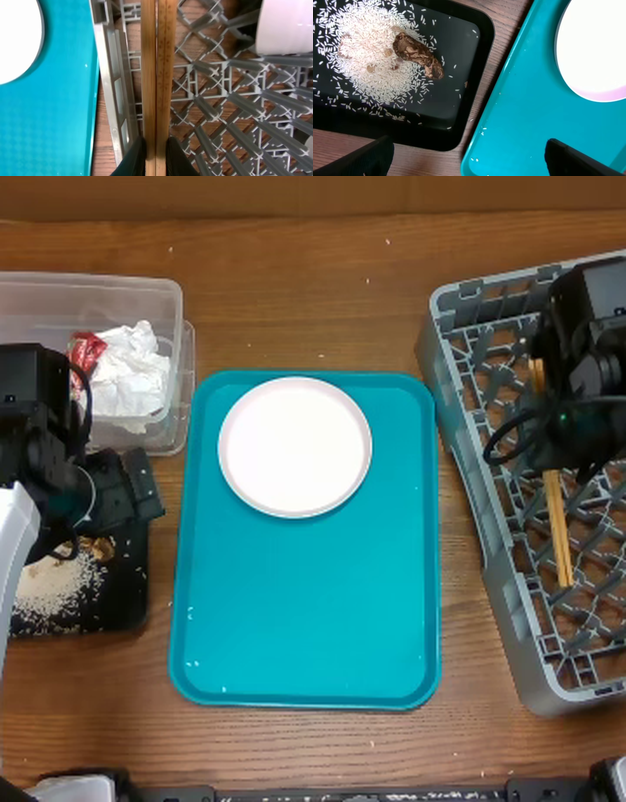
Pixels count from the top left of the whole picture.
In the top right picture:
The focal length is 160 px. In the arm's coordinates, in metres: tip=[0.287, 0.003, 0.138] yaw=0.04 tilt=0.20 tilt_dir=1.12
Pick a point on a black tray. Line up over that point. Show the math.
Black tray: at (459, 112)
Going straight down, the gripper lands at: (459, 84)
Offset right in the image ≈ -0.001 m
Offset up in the image ≈ -0.044 m
Image right, in the arm's axes = (cos(yaw), sin(yaw)) = (cos(0.04), sin(0.04)) = (0.999, 0.040)
Image up, in the arm's axes = (-sin(yaw), cos(yaw)) = (-0.040, 0.999)
Move = offset right × image right + offset up × image up = -0.001 × (0.999, 0.040) + (-0.044) × (-0.040, 0.999) = (0.001, -0.044) m
New position = tip + move = (0.287, 0.003) + (0.001, -0.044) = (0.288, -0.041) m
Distance to move = √(0.001² + (-0.044)²) = 0.044 m
Already lined up (within 0.02 m)? 0.044 ≥ 0.02, so no
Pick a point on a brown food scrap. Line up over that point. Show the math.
Brown food scrap: at (418, 53)
Going straight down, the gripper lands at: (459, 84)
Offset right in the image ≈ -0.050 m
Offset up in the image ≈ 0.045 m
Image right, in the arm's axes = (cos(yaw), sin(yaw)) = (cos(0.04), sin(0.04)) = (0.999, 0.040)
Image up, in the arm's axes = (-sin(yaw), cos(yaw)) = (-0.040, 0.999)
Move = offset right × image right + offset up × image up = -0.050 × (0.999, 0.040) + 0.045 × (-0.040, 0.999) = (-0.052, 0.043) m
New position = tip + move = (0.287, 0.003) + (-0.052, 0.043) = (0.235, 0.046) m
Distance to move = √((-0.052)² + 0.043²) = 0.067 m
Already lined up (within 0.02 m)? 0.067 ≥ 0.02, so no
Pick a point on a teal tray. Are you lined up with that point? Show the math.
Teal tray: at (528, 107)
Going straight down, the gripper lands at: (459, 84)
Offset right in the image ≈ 0.108 m
Offset up in the image ≈ -0.040 m
Image right, in the arm's axes = (cos(yaw), sin(yaw)) = (cos(0.04), sin(0.04)) = (0.999, 0.040)
Image up, in the arm's axes = (-sin(yaw), cos(yaw)) = (-0.040, 0.999)
Move = offset right × image right + offset up × image up = 0.108 × (0.999, 0.040) + (-0.040) × (-0.040, 0.999) = (0.109, -0.036) m
New position = tip + move = (0.287, 0.003) + (0.109, -0.036) = (0.396, -0.033) m
Distance to move = √(0.109² + (-0.036)²) = 0.115 m
Lined up (within 0.02 m)? 0.115 ≥ 0.02, so no
